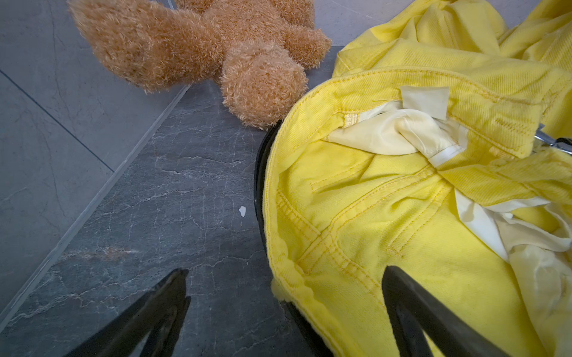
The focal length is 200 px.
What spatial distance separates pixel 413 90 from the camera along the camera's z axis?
18.6 centimetres

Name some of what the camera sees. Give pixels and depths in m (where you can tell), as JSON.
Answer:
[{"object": "black belt", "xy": [257, 172]}, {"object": "brown teddy bear", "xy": [216, 46], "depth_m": 0.231}]

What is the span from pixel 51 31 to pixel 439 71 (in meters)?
0.384

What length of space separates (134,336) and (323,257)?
0.118 meters

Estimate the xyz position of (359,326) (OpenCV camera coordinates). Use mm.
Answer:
(47, 93, 127)

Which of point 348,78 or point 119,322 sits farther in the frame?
point 348,78

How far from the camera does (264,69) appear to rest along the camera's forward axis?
200 millimetres

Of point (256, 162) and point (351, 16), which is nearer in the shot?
point (256, 162)

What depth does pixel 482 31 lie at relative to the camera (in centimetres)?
26.0

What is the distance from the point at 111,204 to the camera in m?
0.204

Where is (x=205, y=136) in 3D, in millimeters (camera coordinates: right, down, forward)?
(-101, -39, 252)

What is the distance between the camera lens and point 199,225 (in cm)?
18.4

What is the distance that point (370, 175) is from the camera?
190 millimetres

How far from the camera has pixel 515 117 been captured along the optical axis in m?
0.146

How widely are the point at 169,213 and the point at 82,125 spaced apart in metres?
0.171

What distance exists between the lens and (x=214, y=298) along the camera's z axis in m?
0.148

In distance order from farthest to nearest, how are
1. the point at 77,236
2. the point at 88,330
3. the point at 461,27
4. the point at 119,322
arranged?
the point at 461,27, the point at 77,236, the point at 88,330, the point at 119,322

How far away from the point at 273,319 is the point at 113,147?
30.0cm
